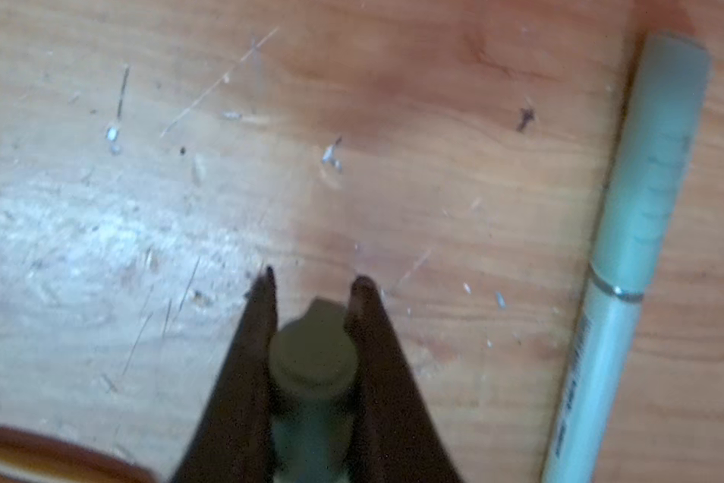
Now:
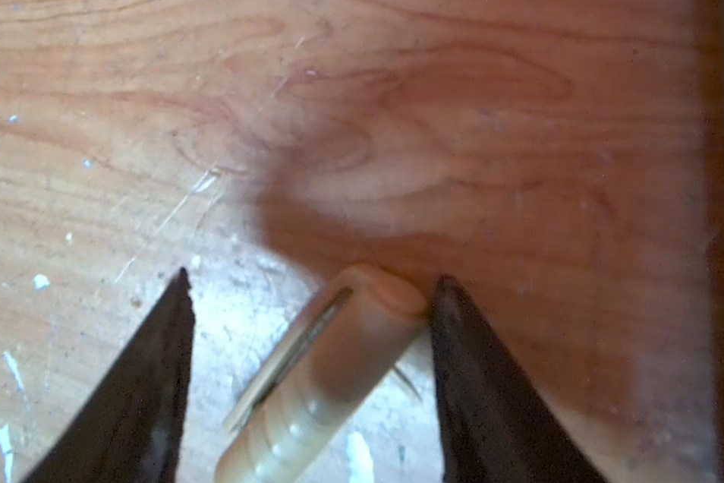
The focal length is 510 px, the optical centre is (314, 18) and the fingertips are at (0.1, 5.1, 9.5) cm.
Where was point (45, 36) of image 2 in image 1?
out of view
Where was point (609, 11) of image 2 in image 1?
[285, 237]
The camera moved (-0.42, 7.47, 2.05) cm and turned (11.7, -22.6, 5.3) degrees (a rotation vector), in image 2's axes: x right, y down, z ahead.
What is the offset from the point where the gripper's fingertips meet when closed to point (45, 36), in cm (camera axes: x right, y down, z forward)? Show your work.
Match in image 1: out of view, so can't triangulate
Depth by eye ≈ 12.9 cm
Right of the camera = (x − centre x) × depth ÷ focal length = (45 − 314) × 12.9 ÷ 510 = -6.8 cm
Down from the camera = (y − centre y) × depth ÷ focal length = (36 − 18) × 12.9 ÷ 510 = 0.5 cm
Offset = (right, down, depth) − fingertips = (-6.8, 0.5, 12.9) − (0.1, 5.1, 9.5) = (-6.9, -4.6, 3.4) cm
If I closed now, would that point be between the fingertips? no
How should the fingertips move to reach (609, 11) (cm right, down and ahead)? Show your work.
Match in image 1: (285, 237)
Lens distortion: small
With the camera's turn undone = (285, 237) rotated by (-11.7, 22.6, -5.3) degrees = (534, 389)
Parallax in y = 389 − 11 = 378 px
Pixels from centre = 389 − 18 = 371 px
Depth = (focal length × move down − pixels from centre × move ahead) ÷ parallax = (510 × 7.47 − 371 × 2.05) ÷ 378 = (3809.7 − 760.55) ÷ 378 = 3049.15 ÷ 378 = 8.1 cm
Right of the camera = (x − centre x) × depth ÷ focal length = (609 − 314) × 8.1 ÷ 510 = 4.7 cm
Down from the camera = (y − centre y) × depth ÷ focal length = (11 − 18) × 8.1 ÷ 510 = -0.1 cm
Offset = (right, down, depth) − fingertips = (4.7, -0.1, 8.1) − (0.1, 5.1, 9.5) = (4.6, -5.2, -1.4) cm
If I closed now, would that point be between the fingertips? no
